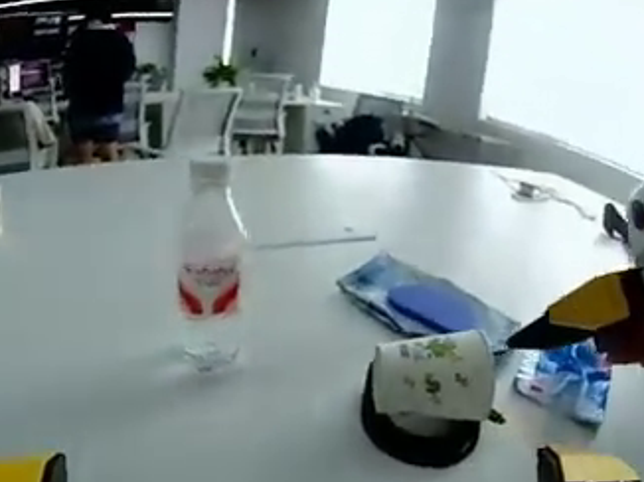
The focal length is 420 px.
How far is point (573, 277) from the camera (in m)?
0.622
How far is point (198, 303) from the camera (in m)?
0.309
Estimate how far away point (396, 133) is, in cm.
293.0
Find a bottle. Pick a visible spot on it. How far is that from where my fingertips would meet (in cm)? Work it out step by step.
Where the fingertips would meet: pixel (279, 440), depth ≈ 12.4 cm
Bottle: pixel (212, 241), depth ≈ 29.3 cm
Ahead = object depth - fingertip depth = 29.3 - 12.4 = 16.9 cm
Right of the fingertips ≈ -5.1 cm
Down from the fingertips ≈ -7.7 cm
Total distance = √(ahead² + right² + down²) = √(16.9² + (-5.1)² + (-7.7)²) = 19.3 cm
